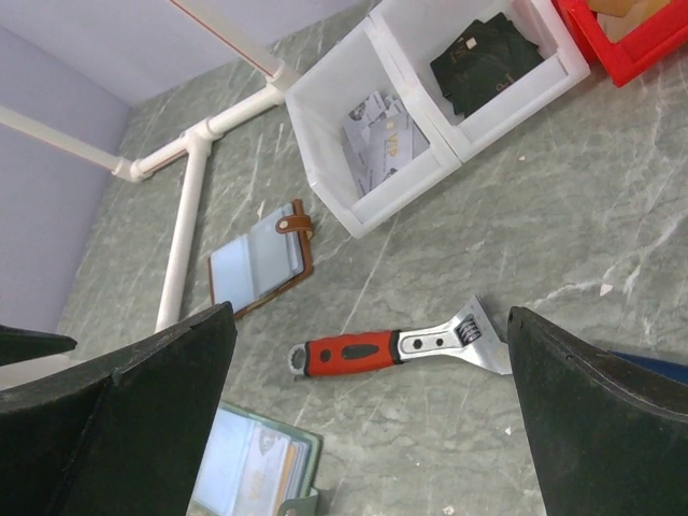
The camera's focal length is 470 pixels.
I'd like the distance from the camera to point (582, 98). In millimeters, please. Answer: Roughly 369mm from the viewpoint.
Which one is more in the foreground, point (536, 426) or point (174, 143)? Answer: point (536, 426)
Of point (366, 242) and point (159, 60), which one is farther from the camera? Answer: Probably point (159, 60).
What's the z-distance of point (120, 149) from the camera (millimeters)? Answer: Maybe 970mm.
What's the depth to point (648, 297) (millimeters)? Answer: Point (648, 297) sits about 294mm away.
